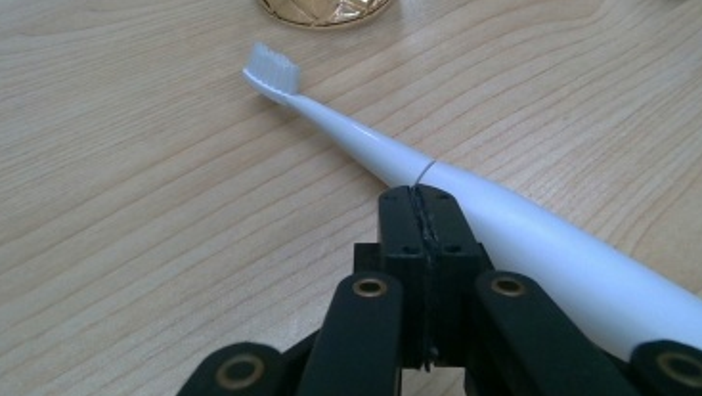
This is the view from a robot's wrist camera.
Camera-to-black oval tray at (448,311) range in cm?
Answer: I'd need a view that shows the black oval tray, and this one doesn't.
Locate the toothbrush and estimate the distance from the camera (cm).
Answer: (498,226), 10 cm
